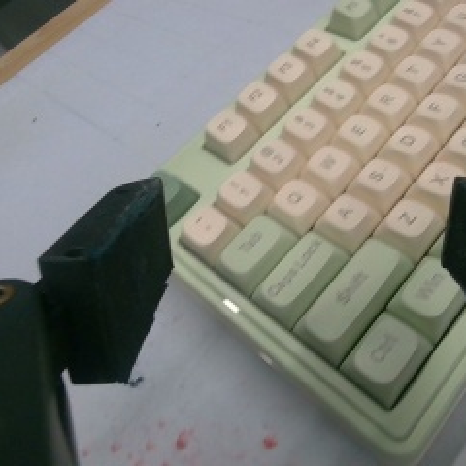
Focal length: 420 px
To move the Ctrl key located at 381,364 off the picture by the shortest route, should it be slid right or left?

Right.

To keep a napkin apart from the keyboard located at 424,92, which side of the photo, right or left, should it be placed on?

Left.

